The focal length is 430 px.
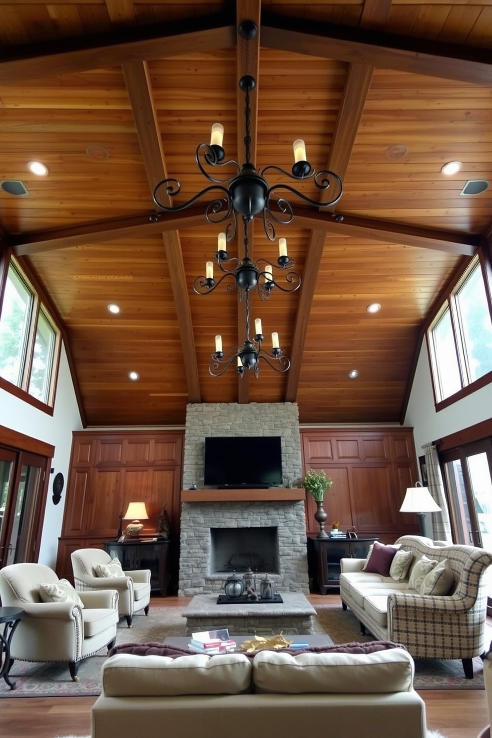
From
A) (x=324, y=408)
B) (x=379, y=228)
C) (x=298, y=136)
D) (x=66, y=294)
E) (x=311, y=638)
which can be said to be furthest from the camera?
(x=324, y=408)

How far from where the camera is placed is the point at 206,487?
7.15 metres

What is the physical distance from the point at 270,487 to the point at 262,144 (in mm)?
5038

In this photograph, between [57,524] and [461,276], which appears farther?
[57,524]

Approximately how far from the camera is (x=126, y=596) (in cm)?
485

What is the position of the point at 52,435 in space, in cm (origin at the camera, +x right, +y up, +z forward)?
(-303, -104, 674)

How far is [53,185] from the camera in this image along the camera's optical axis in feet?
15.3

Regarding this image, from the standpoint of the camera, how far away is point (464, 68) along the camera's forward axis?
329 centimetres

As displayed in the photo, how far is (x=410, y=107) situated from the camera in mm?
3852

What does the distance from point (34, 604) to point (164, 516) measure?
3659mm

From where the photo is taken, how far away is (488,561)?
3.40 meters

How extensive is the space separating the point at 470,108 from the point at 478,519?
15.4 ft

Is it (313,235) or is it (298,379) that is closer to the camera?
(313,235)

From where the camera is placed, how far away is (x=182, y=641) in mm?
3305

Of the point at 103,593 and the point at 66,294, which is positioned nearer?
the point at 103,593

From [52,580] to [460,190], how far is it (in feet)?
18.9

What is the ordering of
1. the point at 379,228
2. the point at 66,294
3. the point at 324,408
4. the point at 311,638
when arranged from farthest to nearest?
1. the point at 324,408
2. the point at 66,294
3. the point at 379,228
4. the point at 311,638

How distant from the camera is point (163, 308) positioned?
6.53 meters

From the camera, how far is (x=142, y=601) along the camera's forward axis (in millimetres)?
5176

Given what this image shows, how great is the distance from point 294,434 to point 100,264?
4.14 meters

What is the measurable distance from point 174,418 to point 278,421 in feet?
6.47

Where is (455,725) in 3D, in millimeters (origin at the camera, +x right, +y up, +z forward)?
(1285, -2194, 2650)

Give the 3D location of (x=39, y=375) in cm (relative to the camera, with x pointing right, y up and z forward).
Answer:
(-307, -9, 641)
